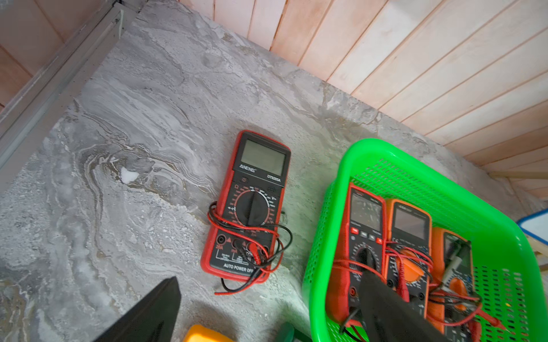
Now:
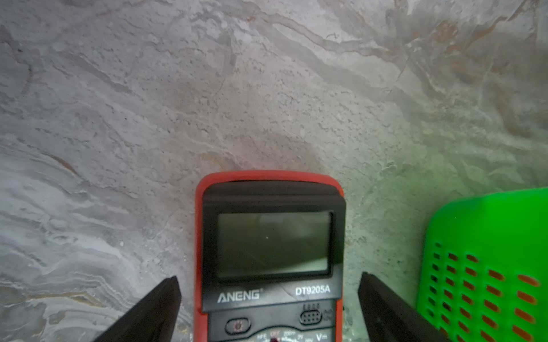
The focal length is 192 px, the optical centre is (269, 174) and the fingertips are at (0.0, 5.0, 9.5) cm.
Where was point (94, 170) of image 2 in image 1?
[194, 119]
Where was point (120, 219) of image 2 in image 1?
[198, 140]
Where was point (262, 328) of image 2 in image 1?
[252, 184]
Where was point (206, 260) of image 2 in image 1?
[238, 153]
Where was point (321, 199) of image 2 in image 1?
[282, 149]
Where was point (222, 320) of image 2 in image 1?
[239, 175]
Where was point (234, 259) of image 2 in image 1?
[248, 156]
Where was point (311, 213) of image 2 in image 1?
[278, 152]
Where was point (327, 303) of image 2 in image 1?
[278, 187]
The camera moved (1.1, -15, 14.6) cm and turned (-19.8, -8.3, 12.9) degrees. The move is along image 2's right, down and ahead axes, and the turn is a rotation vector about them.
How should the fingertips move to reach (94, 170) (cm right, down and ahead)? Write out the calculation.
Match in image 1: (194, 119)
Lens distortion: small
Without the rotation = (194, 119) rotated by (19.8, 8.3, -12.9) degrees = (196, 60)
Parallax in y = 60 - 170 = -110 px
Pixels from centre = 60 - 174 = -114 px
Depth = (focal length × move down - pixels from centre × move ahead) / parallax = (192 × (-15) - (-114) × 14.6) / (-110) = (-2880 - (-1664.4)) / (-110) = -1215.6 / (-110) = 11.1 cm
Right of the camera = (x - centre x) × depth / focal length = (94 - 269) × 11.1 / 192 = -10.1 cm
Down from the camera = (y - centre y) × depth / focal length = (170 - 174) × 11.1 / 192 = -0.2 cm
From the fingertips = (right, down, depth) - fingertips = (-10.1, -0.2, 11.1) - (0.0, 5.0, 9.5) = (-10.1, -5.2, 1.6) cm
If I closed now, would that point be between the fingertips? no
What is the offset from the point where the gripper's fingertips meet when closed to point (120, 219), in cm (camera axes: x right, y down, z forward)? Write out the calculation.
Match in image 1: (198, 140)
Lens distortion: small
Without the rotation = (198, 140) rotated by (19.8, 8.3, -12.9) degrees = (208, 84)
Parallax in y = 84 - 219 = -135 px
Pixels from centre = 84 - 174 = -90 px
Depth = (focal length × move down - pixels from centre × move ahead) / parallax = (192 × (-15) - (-90) × 14.6) / (-135) = (-2880 - (-1314)) / (-135) = -1566 / (-135) = 11.6 cm
Right of the camera ≈ -9.0 cm
Down from the camera ≈ 2.5 cm
From the fingertips = (right, down, depth) - fingertips = (-9.0, 2.5, 11.6) - (0.0, 5.0, 9.5) = (-9.0, -2.5, 2.1) cm
If I closed now, would that point be between the fingertips? no
